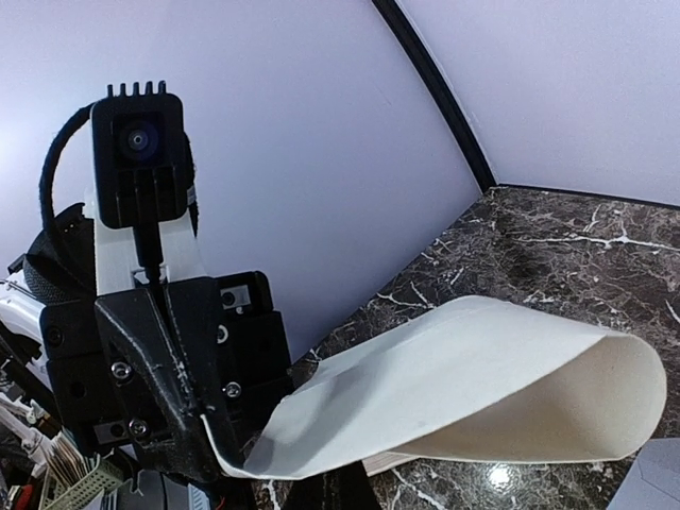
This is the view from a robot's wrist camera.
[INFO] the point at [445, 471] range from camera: 32.2 cm
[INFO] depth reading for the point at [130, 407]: 10.3 cm
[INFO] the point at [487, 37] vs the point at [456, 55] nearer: The point at [487, 37]
